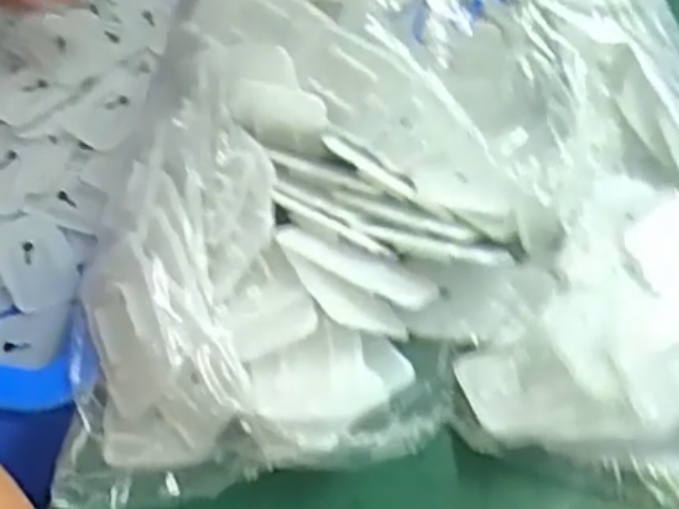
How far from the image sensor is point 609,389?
323 millimetres

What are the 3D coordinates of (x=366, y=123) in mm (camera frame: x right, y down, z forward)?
(12, -61, 399)

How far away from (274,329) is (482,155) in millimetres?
125

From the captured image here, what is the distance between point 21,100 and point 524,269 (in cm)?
38.2

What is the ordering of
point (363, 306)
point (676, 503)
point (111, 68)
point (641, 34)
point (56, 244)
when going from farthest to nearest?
1. point (111, 68)
2. point (56, 244)
3. point (641, 34)
4. point (363, 306)
5. point (676, 503)

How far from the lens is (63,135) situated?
588 mm

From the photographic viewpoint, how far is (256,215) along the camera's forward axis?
372 mm

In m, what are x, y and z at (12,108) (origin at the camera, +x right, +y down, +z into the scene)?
(-0.222, -0.099, 0.584)

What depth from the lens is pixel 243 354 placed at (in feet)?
1.094

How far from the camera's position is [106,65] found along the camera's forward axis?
0.619 meters

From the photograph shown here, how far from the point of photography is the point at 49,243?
1.829 feet

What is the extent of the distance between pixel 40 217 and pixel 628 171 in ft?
1.212

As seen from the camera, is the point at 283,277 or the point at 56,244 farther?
the point at 56,244

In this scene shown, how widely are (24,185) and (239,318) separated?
11.25 inches

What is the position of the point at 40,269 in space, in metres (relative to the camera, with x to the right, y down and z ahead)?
(-0.189, 0.009, 0.549)

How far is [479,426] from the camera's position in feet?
1.091

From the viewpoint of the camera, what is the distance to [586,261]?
0.360 metres

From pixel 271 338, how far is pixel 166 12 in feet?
1.372

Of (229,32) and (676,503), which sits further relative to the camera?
(229,32)

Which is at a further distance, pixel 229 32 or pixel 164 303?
pixel 229 32

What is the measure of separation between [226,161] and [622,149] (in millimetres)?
176

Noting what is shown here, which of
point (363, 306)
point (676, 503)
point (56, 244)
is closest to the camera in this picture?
point (676, 503)

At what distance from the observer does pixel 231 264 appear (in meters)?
0.363
